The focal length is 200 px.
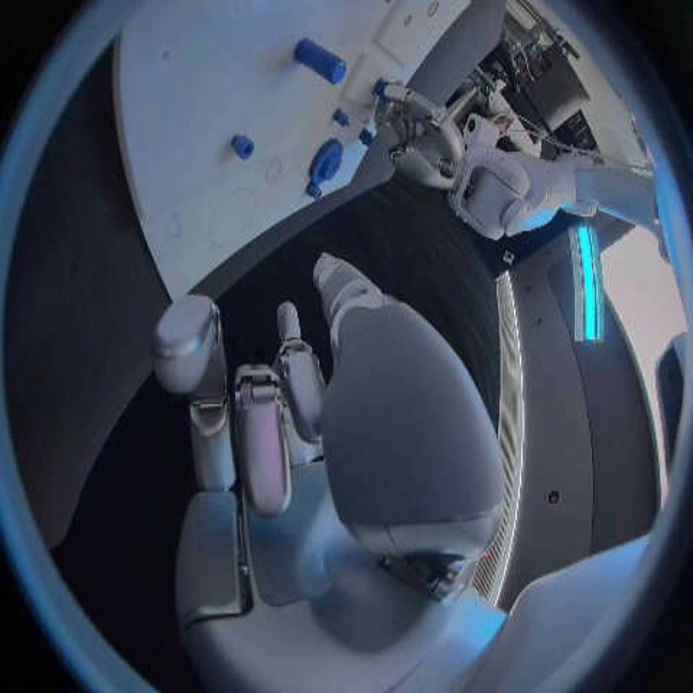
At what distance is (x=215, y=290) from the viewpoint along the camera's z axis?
0.254 meters

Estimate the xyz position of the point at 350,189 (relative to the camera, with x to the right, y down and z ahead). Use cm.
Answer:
(2.4, -31.8, 43.3)

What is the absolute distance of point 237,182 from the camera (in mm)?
144

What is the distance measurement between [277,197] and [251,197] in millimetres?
52

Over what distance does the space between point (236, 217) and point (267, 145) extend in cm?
7.3

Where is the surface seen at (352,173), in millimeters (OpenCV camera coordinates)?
(27, -299, 359)

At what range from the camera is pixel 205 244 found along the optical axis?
16.5cm

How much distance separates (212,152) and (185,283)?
0.127 meters

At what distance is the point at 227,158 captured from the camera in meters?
0.109

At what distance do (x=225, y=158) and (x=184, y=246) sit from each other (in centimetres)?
7.7

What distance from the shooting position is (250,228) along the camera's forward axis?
0.219m

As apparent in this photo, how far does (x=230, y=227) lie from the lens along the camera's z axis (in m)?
0.182

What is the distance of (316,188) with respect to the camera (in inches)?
10.27

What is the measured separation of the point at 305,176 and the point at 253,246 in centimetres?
11.7

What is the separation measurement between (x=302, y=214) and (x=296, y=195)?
86 millimetres

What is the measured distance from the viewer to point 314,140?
0.610 feet

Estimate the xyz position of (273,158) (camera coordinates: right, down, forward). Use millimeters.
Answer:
(-69, -156, 158)

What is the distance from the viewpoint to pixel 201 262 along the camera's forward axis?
176 mm
